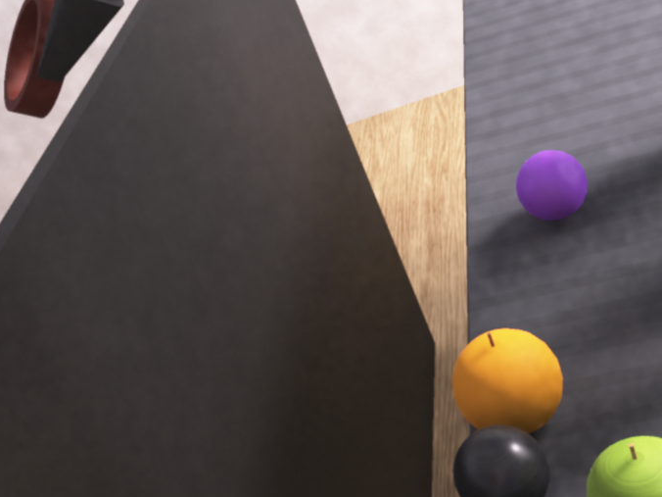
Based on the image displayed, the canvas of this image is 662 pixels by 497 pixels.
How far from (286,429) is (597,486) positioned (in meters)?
0.81

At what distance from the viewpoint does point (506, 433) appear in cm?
63.3

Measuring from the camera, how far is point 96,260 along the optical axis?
997mm

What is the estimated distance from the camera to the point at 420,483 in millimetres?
1928

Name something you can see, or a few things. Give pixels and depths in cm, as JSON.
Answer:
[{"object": "ball", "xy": [500, 472], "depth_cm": 61.8}]

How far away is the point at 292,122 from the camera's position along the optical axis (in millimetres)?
1705

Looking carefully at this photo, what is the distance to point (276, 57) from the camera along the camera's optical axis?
1.71 metres

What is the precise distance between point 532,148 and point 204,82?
0.53 meters

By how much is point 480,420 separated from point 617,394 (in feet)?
0.32

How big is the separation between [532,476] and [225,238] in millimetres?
751

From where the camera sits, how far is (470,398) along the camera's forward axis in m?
0.68

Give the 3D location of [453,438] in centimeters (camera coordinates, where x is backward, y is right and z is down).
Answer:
(-208.1, 23.7, 36.6)

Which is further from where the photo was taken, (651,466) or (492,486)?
(492,486)

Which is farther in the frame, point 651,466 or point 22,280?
point 22,280

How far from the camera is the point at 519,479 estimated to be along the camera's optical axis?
61.8cm

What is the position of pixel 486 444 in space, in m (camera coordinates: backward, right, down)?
(-0.628, 0.090, 0.114)

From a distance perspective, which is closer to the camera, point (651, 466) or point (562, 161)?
point (651, 466)

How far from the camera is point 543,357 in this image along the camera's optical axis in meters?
0.68
